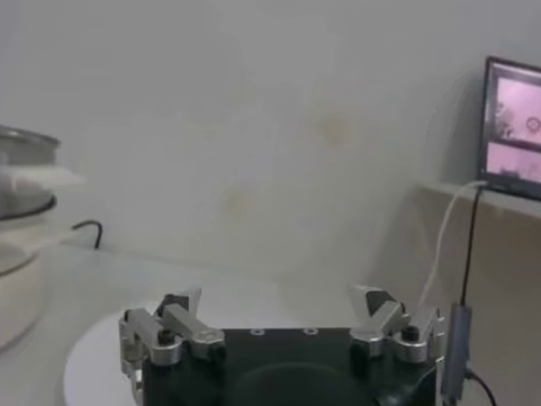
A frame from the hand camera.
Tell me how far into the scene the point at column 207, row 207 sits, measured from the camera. ~74.0 cm
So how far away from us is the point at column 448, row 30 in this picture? ~75.6 cm
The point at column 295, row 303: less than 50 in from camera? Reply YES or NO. YES
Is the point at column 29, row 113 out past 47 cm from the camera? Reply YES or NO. YES
